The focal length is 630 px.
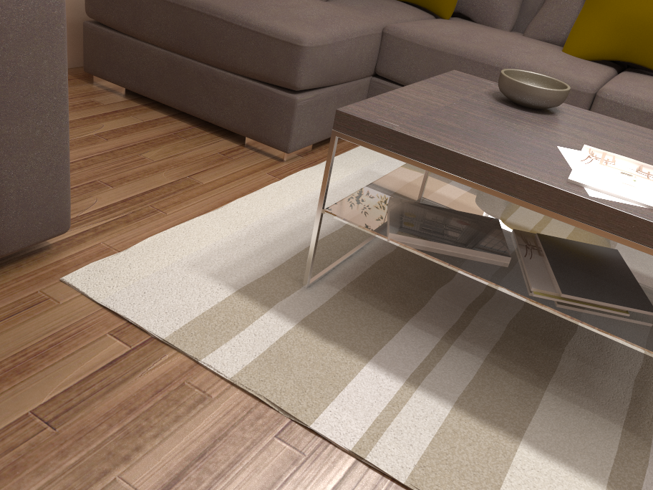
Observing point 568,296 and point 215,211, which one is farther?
point 215,211

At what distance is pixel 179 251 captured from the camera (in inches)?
76.8

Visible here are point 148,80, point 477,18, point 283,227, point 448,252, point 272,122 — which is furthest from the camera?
point 477,18

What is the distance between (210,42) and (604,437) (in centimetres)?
211

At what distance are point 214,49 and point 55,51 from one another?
1.22m

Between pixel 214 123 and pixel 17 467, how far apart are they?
6.30ft

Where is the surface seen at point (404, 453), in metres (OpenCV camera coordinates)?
(0.17, 0.46, 1.39)

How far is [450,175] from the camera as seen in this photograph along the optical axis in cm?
154

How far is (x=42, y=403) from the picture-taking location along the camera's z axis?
1342mm

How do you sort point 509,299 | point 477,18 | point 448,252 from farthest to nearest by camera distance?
point 477,18 > point 509,299 > point 448,252

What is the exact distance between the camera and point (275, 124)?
268cm

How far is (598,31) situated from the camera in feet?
9.72

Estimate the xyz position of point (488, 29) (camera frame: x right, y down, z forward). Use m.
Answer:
(0.82, -1.09, 3.23)

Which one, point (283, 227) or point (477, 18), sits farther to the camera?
point (477, 18)

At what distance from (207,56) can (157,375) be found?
66.4 inches

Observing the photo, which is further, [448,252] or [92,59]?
[92,59]

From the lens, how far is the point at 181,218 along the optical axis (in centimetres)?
215

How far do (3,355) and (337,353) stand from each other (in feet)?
2.62

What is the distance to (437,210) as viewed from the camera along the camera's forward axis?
6.17 feet

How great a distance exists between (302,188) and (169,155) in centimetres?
57

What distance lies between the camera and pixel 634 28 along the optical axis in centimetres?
290

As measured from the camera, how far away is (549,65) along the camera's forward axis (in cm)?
274

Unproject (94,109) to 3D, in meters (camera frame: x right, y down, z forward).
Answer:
(-1.06, -0.62, 2.89)
